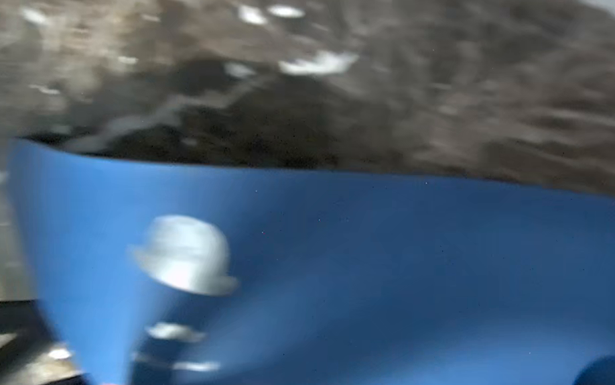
The spot at <547, 143> — depth?
8.3 cm
At what distance from the camera does the spot at <469, 161> appear?
9.2 cm
The spot at <442, 45> vs the spot at <295, 147>: is the first one farther from the camera?
nope
what's the real distance the spot at <301, 51> to the spot at <604, 379>
9.1 cm
Determine the distance from the spot at <249, 151> to the spot at <469, 161>.
5.6 cm
The spot at <547, 143> is how far from the spot at <442, 45>?
2.7 cm
How do the spot at <604, 379> and the spot at <249, 151> compare, which is closer to the camera?
the spot at <604, 379>
